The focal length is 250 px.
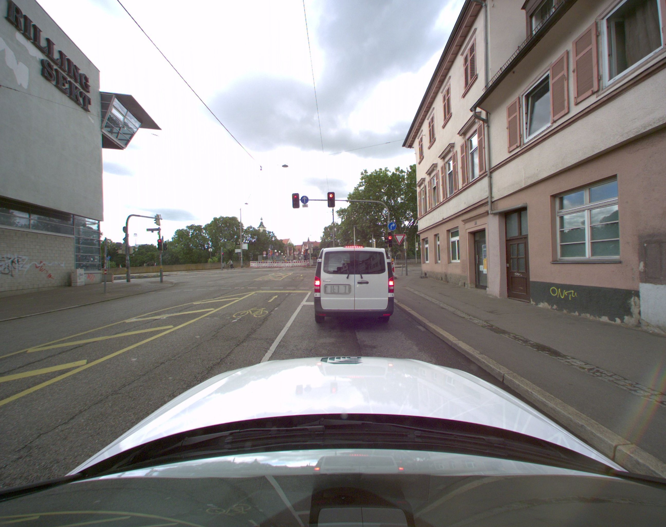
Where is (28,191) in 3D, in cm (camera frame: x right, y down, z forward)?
(-1585, -357, 1276)

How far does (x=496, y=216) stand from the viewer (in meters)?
9.10

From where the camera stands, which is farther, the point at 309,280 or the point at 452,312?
the point at 309,280

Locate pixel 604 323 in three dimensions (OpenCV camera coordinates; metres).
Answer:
(5.71, 1.29, 5.34)

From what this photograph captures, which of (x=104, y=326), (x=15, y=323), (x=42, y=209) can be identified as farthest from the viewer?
(x=42, y=209)

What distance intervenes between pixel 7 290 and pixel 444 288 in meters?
21.8

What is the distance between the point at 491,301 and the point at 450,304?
1.46m

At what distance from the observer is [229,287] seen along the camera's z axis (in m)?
13.7

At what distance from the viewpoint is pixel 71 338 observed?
5.23 metres

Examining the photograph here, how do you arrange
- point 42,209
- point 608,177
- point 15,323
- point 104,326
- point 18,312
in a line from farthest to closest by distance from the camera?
1. point 42,209
2. point 18,312
3. point 15,323
4. point 104,326
5. point 608,177

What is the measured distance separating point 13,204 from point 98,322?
1316 centimetres

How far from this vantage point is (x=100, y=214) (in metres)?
17.9

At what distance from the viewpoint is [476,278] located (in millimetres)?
11267

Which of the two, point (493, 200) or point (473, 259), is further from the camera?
point (473, 259)

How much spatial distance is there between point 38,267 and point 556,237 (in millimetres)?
24420

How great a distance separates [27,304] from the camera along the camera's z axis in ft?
33.9

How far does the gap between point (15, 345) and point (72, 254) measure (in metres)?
16.8

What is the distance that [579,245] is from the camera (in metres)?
6.26

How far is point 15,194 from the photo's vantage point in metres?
12.1

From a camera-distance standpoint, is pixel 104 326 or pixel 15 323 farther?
pixel 15 323

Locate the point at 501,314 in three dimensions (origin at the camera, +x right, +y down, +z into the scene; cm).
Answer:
(429, 136, 651)

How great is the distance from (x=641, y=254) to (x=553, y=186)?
266cm

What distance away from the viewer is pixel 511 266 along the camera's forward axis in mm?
8821
